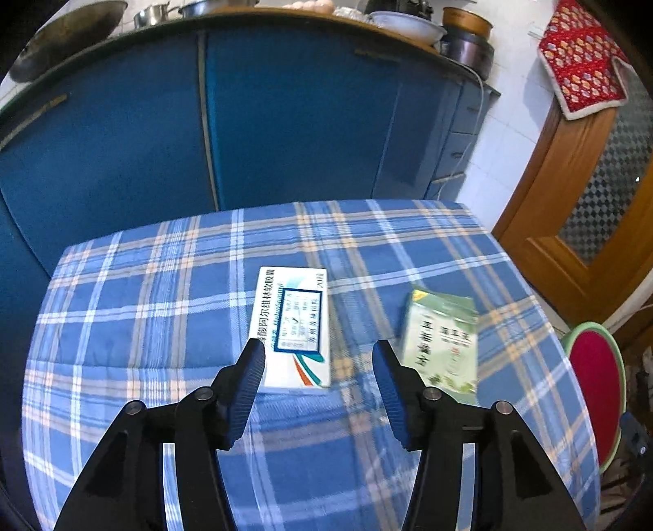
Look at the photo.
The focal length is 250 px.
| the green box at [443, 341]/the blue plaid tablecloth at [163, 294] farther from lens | The blue plaid tablecloth |
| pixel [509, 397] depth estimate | 0.143m |
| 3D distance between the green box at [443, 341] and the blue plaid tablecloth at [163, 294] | 0.212m |
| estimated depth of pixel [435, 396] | 0.072m |
